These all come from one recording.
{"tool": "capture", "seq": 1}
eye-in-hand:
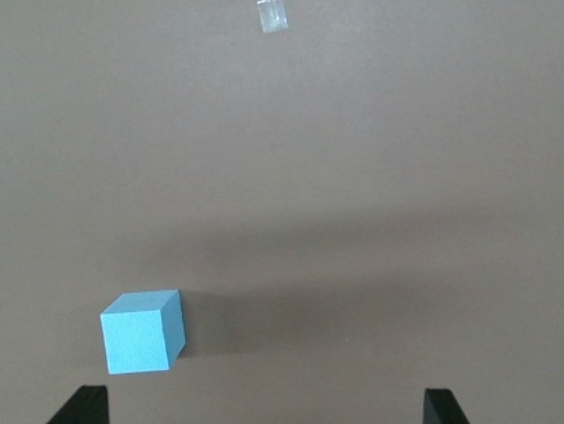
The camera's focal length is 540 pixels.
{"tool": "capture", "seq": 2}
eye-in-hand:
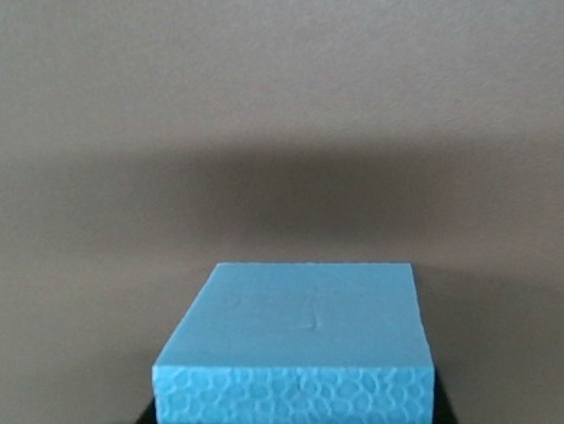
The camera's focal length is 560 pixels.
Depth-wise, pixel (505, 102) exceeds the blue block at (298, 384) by 26 millimetres.
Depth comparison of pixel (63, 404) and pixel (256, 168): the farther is pixel (63, 404).
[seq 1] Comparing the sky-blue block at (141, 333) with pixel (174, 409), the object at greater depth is pixel (174, 409).
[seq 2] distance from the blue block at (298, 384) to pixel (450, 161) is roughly 75 millimetres
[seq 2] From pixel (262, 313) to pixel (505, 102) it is 87 millimetres.
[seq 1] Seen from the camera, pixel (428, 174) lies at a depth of 517 millimetres.
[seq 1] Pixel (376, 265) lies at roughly 540 millimetres from the camera.
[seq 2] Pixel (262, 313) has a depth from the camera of 144 millimetres.
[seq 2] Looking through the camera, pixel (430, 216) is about 160 millimetres away.
